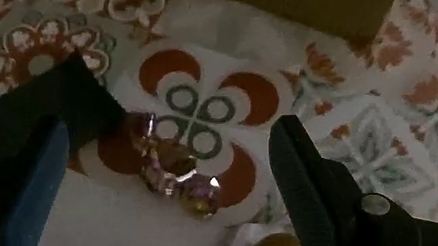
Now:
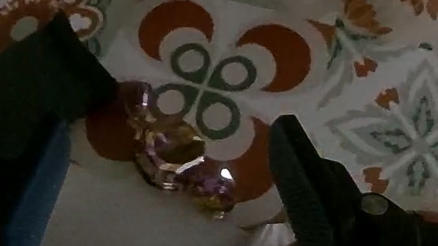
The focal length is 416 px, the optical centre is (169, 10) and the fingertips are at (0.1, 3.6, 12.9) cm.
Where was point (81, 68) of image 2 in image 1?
[94, 99]
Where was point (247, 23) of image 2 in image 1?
[228, 70]
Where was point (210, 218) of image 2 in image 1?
[200, 218]
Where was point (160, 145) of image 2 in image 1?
[163, 160]
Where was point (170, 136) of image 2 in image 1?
[170, 153]
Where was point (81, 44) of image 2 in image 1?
[95, 79]
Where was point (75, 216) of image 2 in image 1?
[89, 216]
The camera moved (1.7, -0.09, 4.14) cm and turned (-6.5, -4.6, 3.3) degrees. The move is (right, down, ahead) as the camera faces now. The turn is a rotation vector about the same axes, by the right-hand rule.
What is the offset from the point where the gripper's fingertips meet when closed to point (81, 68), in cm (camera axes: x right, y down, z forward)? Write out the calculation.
In image 1: (94, 99)
Lens distortion: small
With the camera's turn undone = (94, 99) rotated by (6.5, 4.6, -3.3) degrees = (133, 53)
Disparity in x = 133 - 81 = 52 px
Pixels from centre = 133 - 169 = -36 px
Depth = (focal length · move right - pixels from centre · move ahead) / disparity = (416 · 1.7 - (-36) · 4.14) / 52 = (707.2 - (-149.04)) / 52 = 856.24 / 52 = 16.5 cm
Right of the camera = (x - centre x) · depth / focal length = (81 - 169) · 16.5 / 416 = -3.5 cm
Down from the camera = (y - centre y) · depth / focal length = (68 - 10) · 16.5 / 416 = 2.3 cm
From the fingertips = (right, down, depth) - fingertips = (-3.5, 2.3, 16.5) - (0.1, 3.6, 12.9) = (-3.6, -1.3, 3.6) cm
If I closed now, would that point be between the fingertips? no
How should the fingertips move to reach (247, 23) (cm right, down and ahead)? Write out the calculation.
In image 1: (228, 70)
Lens distortion: small
With the camera's turn undone = (228, 70) rotated by (6.5, 4.6, -3.3) degrees = (264, 18)
Disparity in x = 264 - 247 = 17 px
Pixels from centre = 264 - 169 = 95 px
Depth = (focal length · move right - pixels from centre · move ahead) / disparity = (416 · 1.7 - 95 · 4.14) / 17 = (707.2 - 393.3) / 17 = 313.9 / 17 = 18.5 cm
Right of the camera = (x - centre x) · depth / focal length = (247 - 169) · 18.5 / 416 = 3.5 cm
Down from the camera = (y - centre y) · depth / focal length = (23 - 10) · 18.5 / 416 = 0.6 cm
From the fingertips = (right, down, depth) - fingertips = (3.5, 0.6, 18.5) - (0.1, 3.6, 12.9) = (3.4, -3.0, 5.6) cm
If I closed now, would that point be between the fingertips? no
